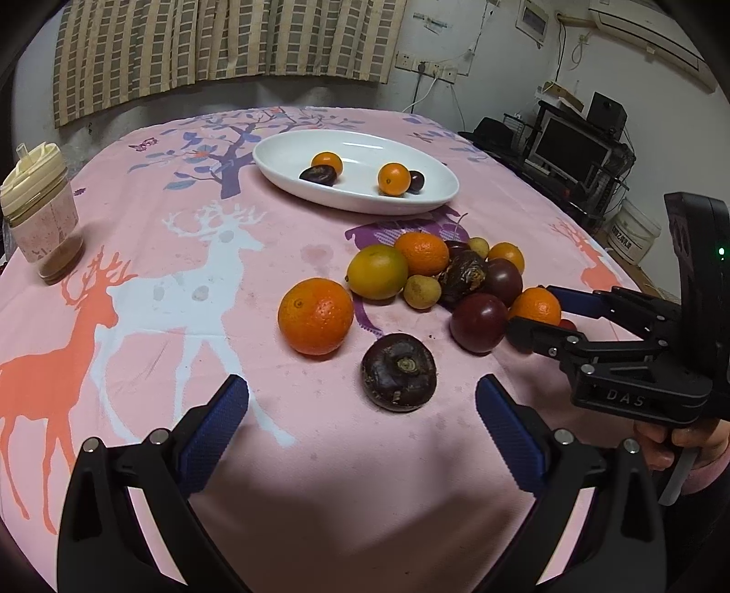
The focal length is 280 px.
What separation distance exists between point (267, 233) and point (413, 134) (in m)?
0.544

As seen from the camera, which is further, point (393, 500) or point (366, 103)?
point (366, 103)

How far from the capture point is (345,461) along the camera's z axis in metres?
0.120

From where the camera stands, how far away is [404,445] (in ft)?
0.425

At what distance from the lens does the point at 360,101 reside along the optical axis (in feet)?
3.326

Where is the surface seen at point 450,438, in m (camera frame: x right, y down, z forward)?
(0.049, 0.075, 0.135)

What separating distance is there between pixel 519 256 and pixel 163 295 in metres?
0.291

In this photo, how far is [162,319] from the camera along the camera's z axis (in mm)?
151

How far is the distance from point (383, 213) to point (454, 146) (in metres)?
0.448

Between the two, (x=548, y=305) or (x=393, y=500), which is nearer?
(x=393, y=500)

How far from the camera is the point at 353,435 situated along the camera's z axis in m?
0.130

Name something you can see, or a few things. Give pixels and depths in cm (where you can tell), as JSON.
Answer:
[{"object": "dark round fruit", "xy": [398, 371], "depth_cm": 13.9}, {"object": "straw", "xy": [24, 154]}]

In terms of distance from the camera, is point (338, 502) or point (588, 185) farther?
point (588, 185)

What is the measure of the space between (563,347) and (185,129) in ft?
2.169

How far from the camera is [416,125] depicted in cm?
65.8

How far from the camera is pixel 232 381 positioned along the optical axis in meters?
0.102

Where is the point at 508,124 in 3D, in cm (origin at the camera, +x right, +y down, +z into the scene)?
(82.9, -99.0, 119.2)

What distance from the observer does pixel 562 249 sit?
316mm
